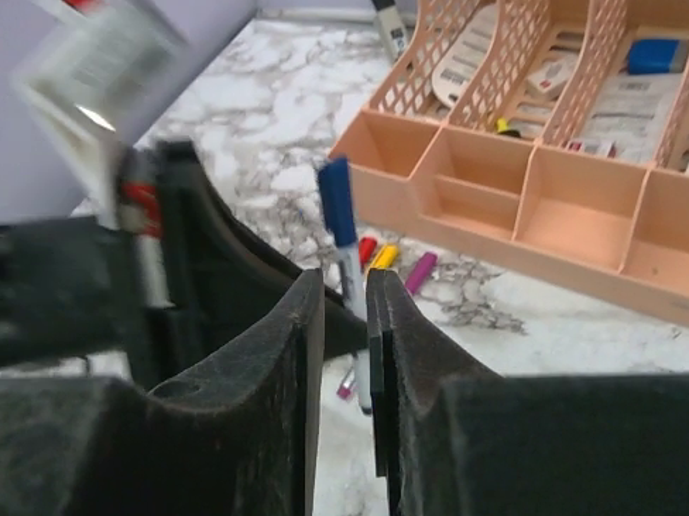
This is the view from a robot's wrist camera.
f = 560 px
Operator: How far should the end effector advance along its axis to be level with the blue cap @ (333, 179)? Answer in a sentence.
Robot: Moving straight along its axis, the tool tip reaches the level of the blue cap @ (333, 179) after 0.079 m.
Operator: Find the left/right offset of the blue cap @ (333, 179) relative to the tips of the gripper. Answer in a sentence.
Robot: For the fingers to line up with the blue cap @ (333, 179), the hand should shift 0.008 m left.
